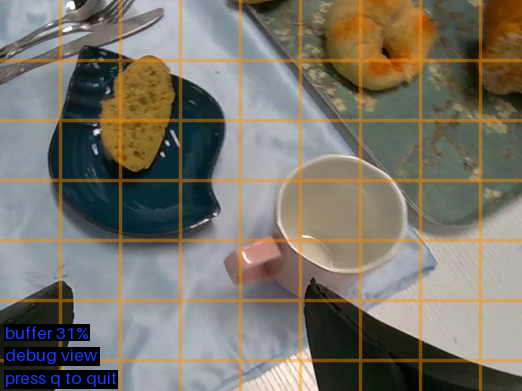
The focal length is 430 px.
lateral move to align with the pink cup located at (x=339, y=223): Right 108 mm
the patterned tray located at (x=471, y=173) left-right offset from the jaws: Right 254 mm
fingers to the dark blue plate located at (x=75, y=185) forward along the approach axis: 190 mm
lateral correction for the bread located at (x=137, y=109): Left 55 mm
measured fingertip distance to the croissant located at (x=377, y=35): 381 mm
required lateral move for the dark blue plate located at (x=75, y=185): Left
